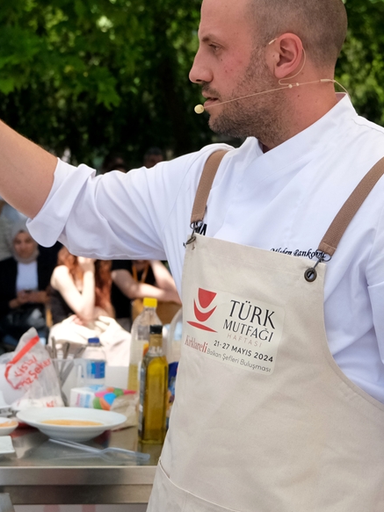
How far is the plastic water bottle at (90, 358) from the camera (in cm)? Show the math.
Edges: (91, 337), (91, 384)
Real size: about 17.1 cm
Size in the image = 384 - 337 = 47 px
Focal length: about 1050 px
Distance from the camera = focal length * real size / size in the image = 1050 * 17.1 / 47 = 382.0 cm
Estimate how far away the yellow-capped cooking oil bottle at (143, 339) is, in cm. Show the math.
Edges: (157, 301), (127, 387)
Real size: about 30.2 cm
Size in the image = sqrt((157 - 127)^2 + (387 - 301)^2) = 91 px
Distance from the camera = focal length * real size / size in the image = 1050 * 30.2 / 91 = 348.5 cm
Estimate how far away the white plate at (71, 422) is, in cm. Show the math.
Edges: (17, 416), (124, 423)
Real size: about 33.3 cm
Size in the image = sqrt((124 - 17)^2 + (423 - 416)^2) = 107 px
Distance from the camera = focal length * real size / size in the image = 1050 * 33.3 / 107 = 326.8 cm
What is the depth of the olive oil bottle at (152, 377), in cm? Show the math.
Edges: (155, 324), (152, 444)
Real size: about 36.3 cm
Size in the image = sqrt((155 - 152)^2 + (444 - 324)^2) = 120 px
Distance from the camera = focal length * real size / size in the image = 1050 * 36.3 / 120 = 317.6 cm
